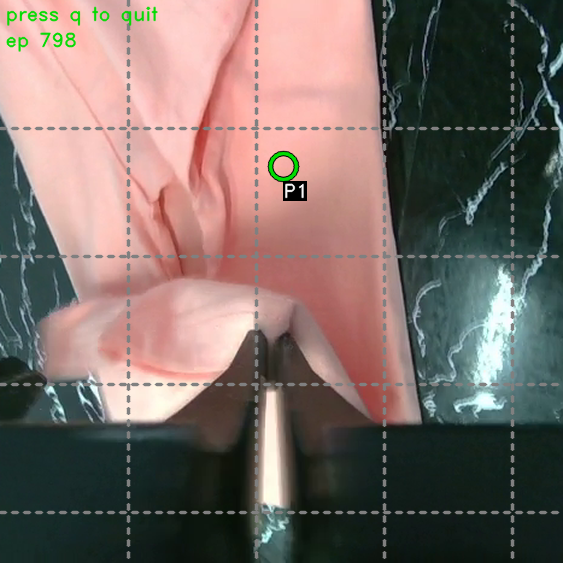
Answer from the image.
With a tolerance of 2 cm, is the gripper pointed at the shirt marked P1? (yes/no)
Yes.
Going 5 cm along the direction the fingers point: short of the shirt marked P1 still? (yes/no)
Yes.
